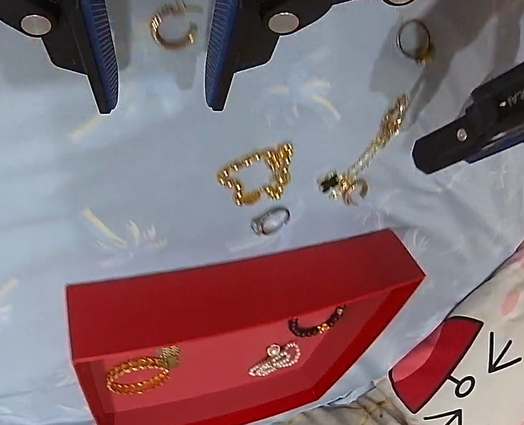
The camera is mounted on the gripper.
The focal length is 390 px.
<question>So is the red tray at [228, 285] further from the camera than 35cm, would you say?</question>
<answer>No</answer>
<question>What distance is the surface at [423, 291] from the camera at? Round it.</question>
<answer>The camera's distance to the surface at [423, 291] comes out to 45cm.</answer>
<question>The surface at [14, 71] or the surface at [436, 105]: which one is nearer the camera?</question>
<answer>The nearer to the camera, of the surface at [14, 71] and the surface at [436, 105], is the surface at [14, 71].</answer>
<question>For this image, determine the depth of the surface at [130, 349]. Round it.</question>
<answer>In this image, the depth of the surface at [130, 349] is roughly 18cm.</answer>
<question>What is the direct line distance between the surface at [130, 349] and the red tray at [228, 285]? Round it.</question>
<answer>From the surface at [130, 349] to the red tray at [228, 285] it is 7cm.</answer>
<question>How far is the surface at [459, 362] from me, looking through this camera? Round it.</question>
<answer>The surface at [459, 362] appears at a camera distance of 55cm.</answer>
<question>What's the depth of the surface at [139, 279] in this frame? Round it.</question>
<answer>The camera's distance to the surface at [139, 279] comes out to 22cm.</answer>
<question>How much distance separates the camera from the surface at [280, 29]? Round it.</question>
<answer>In camera coordinates, the surface at [280, 29] has a depth of 8cm.</answer>
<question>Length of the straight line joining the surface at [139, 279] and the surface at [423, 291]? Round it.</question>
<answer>Measured in 3D, the distance from the surface at [139, 279] to the surface at [423, 291] is 36cm.</answer>
